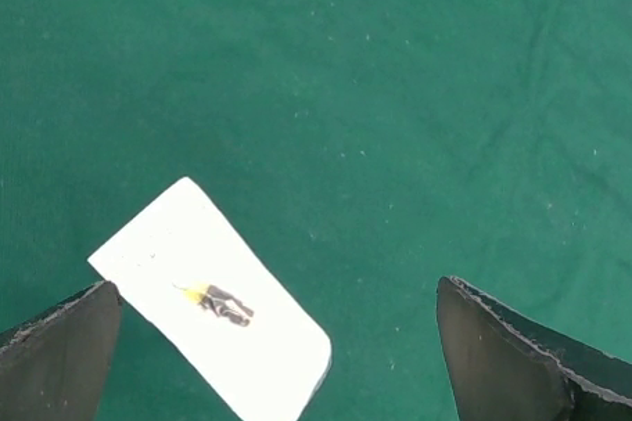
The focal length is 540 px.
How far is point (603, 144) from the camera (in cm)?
37.9
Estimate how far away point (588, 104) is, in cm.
37.5
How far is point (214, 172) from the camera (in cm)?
24.4
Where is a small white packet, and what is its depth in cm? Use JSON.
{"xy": [180, 265], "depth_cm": 23.1}
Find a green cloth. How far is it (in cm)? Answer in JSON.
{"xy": [424, 71], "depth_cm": 30.9}
